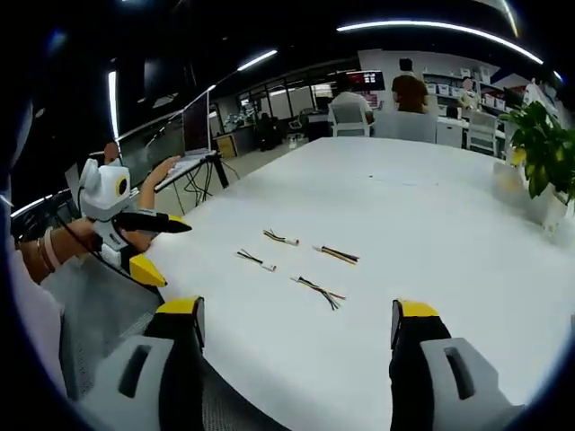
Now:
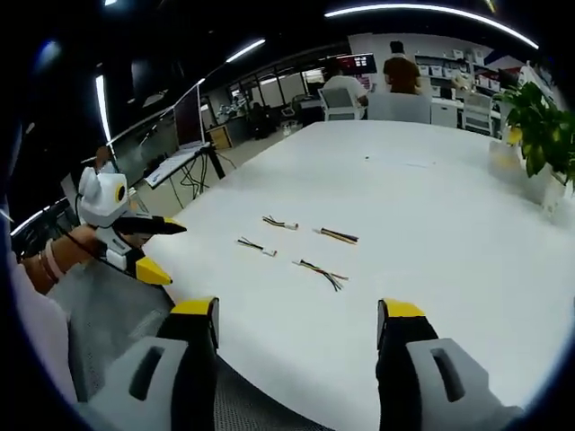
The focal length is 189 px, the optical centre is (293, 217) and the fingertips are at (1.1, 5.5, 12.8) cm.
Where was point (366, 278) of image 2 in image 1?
[364, 296]
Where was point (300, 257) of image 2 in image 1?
[298, 274]
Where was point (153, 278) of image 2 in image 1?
[147, 279]
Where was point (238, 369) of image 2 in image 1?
[231, 384]
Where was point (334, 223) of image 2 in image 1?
[336, 241]
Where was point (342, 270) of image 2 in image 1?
[340, 290]
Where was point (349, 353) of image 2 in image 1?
[344, 371]
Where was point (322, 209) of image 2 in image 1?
[323, 226]
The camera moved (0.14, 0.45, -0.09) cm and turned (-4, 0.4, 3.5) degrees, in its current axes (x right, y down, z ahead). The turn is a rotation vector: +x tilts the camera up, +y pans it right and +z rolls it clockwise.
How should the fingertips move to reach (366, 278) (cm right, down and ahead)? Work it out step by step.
Match in image 1: (364, 296)
Lens distortion: too large to triangulate
Depth ~ 23.6 cm
Right of the camera ~ 9.9 cm
Down from the camera ~ 8.5 cm
Offset = (right, down, depth) - fingertips = (9.9, 8.5, 23.6) - (1.1, 5.5, 12.8) = (8.8, 3.0, 10.8) cm
Is that point where the fingertips would close? no
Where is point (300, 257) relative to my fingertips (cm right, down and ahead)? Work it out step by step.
Match in image 1: (298, 274)
Lens distortion: small
With the camera's turn undone = (298, 274) rotated by (4, -0.4, -3.5) degrees = (300, 260)
Disparity in y = 260 - 257 = 3 px, too small to triangulate
Depth ~ 29.8 cm
Right of the camera ~ 1.0 cm
Down from the camera ~ 6.5 cm
Offset = (right, down, depth) - fingertips = (1.0, 6.5, 29.8) - (1.1, 5.5, 12.8) = (-0.1, 1.0, 17.0) cm
Is that point where the fingertips would close? no
